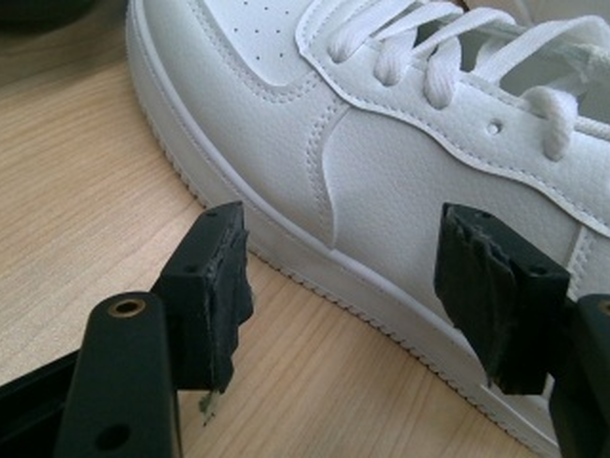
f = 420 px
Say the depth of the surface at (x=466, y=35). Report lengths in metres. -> About 0.132 m from the camera.
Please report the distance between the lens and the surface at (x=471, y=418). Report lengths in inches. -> I'd estimate 6.5 in.
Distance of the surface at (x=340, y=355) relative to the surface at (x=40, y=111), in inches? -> It comes to 5.8 in.
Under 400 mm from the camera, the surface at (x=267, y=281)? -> Yes.
